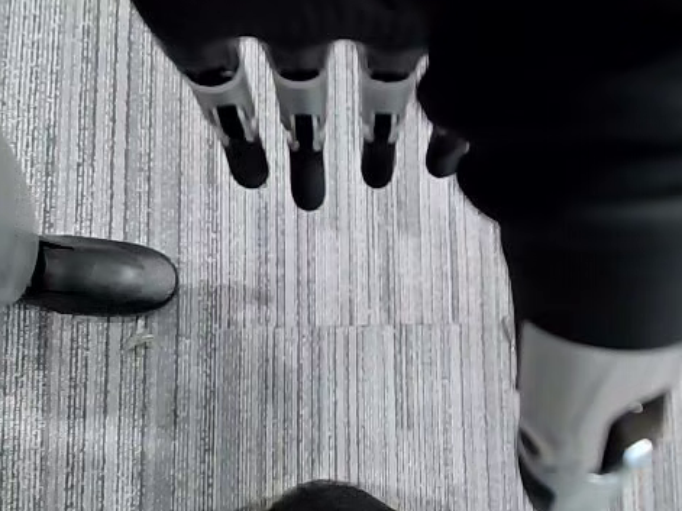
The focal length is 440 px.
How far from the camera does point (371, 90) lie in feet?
0.45

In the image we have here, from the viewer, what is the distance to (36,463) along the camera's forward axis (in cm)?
38.2

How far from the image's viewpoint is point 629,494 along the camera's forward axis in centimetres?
59.6

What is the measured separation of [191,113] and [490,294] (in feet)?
1.36

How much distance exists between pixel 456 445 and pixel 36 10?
633 millimetres

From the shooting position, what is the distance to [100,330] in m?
0.41

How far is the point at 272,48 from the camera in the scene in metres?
0.09

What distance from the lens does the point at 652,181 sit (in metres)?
0.05

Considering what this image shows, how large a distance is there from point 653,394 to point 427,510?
0.51 m

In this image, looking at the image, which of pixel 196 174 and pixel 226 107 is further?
pixel 196 174

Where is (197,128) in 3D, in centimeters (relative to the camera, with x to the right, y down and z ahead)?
(-14.8, -13.2, 46.9)

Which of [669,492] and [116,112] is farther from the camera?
[669,492]

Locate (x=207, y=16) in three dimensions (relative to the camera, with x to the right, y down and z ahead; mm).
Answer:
(-22, -40, 76)

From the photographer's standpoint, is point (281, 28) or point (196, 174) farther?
point (196, 174)

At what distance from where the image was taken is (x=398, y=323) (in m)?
0.52

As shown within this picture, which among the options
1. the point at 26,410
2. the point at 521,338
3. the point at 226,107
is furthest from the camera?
the point at 26,410

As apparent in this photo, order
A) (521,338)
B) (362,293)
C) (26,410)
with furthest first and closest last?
1. (362,293)
2. (26,410)
3. (521,338)

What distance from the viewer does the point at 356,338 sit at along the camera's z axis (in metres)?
0.50

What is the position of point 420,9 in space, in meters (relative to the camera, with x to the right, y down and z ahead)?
(0.010, -0.031, 0.058)

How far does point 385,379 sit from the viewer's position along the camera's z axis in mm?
500

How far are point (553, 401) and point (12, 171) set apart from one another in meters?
0.21

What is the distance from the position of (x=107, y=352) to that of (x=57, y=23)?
1.037 ft
